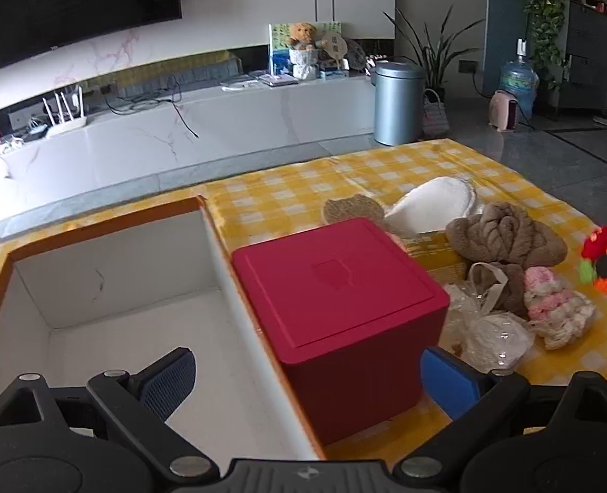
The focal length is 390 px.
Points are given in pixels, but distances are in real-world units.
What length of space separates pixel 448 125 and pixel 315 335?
2.163m

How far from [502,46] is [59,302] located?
2854 mm

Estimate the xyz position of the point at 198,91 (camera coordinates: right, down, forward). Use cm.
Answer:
(-49.3, -72.7, 170.3)

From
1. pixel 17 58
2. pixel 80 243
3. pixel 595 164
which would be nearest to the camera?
pixel 80 243

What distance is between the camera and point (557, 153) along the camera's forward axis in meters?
1.818

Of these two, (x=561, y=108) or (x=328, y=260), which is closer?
(x=328, y=260)

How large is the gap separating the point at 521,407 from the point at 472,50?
2706 mm

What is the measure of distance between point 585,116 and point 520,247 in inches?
128.70

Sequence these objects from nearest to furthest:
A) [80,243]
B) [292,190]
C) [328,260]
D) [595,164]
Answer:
[328,260], [80,243], [292,190], [595,164]

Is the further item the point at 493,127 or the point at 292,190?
the point at 493,127

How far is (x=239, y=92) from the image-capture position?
1.629m

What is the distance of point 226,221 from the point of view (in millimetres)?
524

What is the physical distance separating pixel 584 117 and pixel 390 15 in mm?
1974

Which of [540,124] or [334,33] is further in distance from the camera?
[540,124]

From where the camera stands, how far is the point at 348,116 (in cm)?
187.7

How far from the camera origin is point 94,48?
4.809 feet

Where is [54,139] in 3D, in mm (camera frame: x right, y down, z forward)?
(-1062, -465, 1393)

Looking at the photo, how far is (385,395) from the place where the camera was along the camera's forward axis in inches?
10.24

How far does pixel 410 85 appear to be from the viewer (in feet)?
5.419

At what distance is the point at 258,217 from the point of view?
532 millimetres

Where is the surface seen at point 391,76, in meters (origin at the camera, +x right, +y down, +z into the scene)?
(0.396, -0.775, 1.643)

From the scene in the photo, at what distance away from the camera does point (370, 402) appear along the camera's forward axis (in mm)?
257

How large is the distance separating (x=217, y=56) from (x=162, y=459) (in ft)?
6.516
